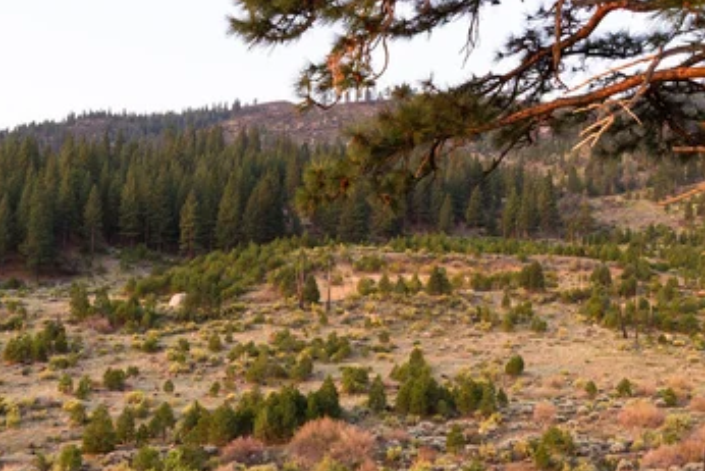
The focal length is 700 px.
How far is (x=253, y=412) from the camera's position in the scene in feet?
58.9

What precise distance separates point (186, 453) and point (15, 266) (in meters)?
45.5

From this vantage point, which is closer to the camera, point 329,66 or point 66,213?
point 329,66

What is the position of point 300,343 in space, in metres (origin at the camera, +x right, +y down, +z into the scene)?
(-2.08, 4.28, 27.28)

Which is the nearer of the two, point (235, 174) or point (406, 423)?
point (406, 423)

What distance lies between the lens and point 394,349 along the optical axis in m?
27.5

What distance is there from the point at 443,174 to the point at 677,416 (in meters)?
15.7

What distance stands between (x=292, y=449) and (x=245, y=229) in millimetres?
44386

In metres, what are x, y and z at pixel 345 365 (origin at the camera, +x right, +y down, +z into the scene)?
(-0.28, 4.63, 24.53)

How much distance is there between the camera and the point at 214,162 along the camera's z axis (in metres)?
76.7

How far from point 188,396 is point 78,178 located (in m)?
47.5

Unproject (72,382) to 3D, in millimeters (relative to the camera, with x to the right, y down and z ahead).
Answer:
(-9659, 5043, 22855)

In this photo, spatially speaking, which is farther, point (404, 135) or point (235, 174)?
point (235, 174)

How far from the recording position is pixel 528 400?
20976mm

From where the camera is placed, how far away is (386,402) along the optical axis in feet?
64.7

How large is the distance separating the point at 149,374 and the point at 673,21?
921 inches

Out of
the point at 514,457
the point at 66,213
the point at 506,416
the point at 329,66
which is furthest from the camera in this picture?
the point at 66,213

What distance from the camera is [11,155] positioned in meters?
71.1

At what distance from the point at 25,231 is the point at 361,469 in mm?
46948

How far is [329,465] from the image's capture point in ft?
46.9

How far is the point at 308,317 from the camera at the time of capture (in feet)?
108

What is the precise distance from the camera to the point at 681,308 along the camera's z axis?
32517mm

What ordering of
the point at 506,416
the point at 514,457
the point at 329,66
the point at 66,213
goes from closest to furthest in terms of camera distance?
1. the point at 329,66
2. the point at 514,457
3. the point at 506,416
4. the point at 66,213
